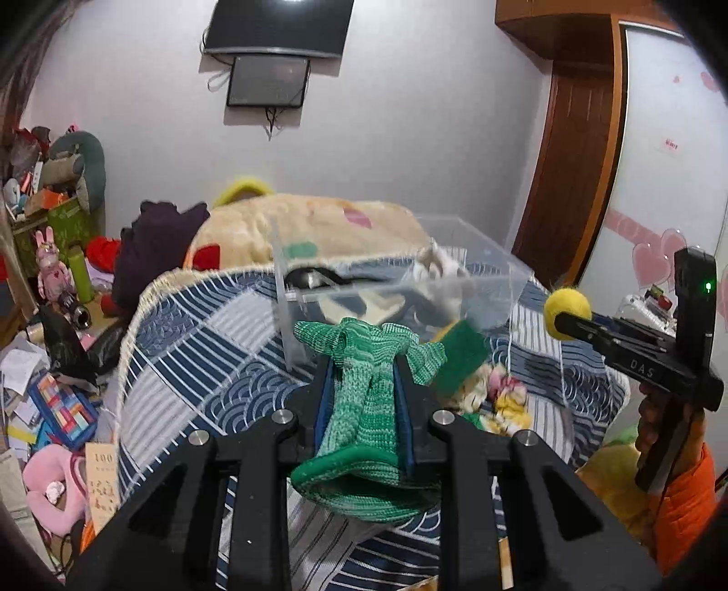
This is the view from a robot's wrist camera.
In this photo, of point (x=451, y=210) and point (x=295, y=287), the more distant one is point (x=451, y=210).
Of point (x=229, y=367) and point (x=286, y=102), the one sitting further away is point (x=286, y=102).
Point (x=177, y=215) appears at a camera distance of 66.0 cm.
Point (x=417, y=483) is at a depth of 6.8 cm.
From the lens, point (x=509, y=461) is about 6.3 cm away.
